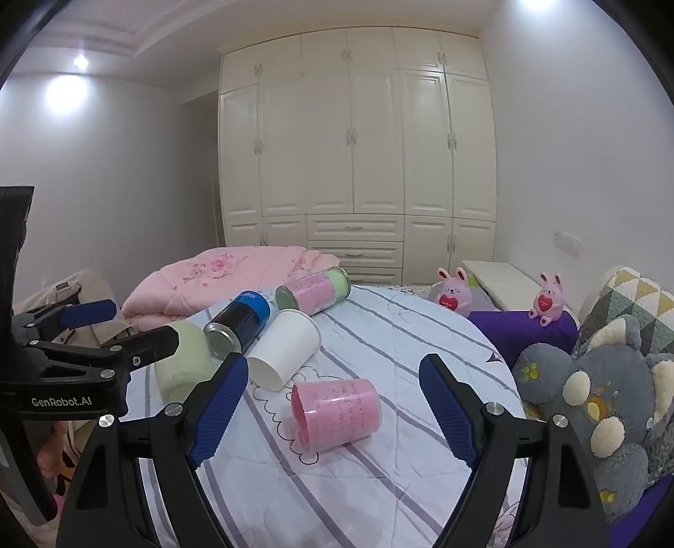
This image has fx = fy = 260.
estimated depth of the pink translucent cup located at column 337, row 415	193 millimetres
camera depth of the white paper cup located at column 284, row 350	284 millimetres
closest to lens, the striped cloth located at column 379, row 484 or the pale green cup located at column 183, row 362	the striped cloth
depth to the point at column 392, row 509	142 millimetres
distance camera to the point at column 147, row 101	1817 millimetres
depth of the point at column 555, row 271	998 millimetres
